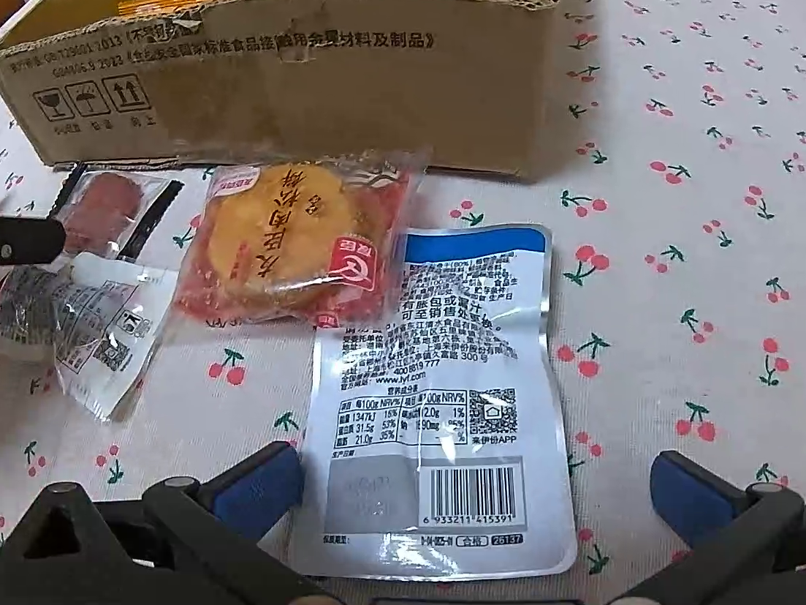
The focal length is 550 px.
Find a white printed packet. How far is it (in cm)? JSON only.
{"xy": [436, 466], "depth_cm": 14.3}
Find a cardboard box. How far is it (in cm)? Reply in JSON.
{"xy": [310, 66], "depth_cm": 16.0}
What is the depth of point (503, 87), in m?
0.163
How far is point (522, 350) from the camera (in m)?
0.159
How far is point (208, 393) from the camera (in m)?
0.159
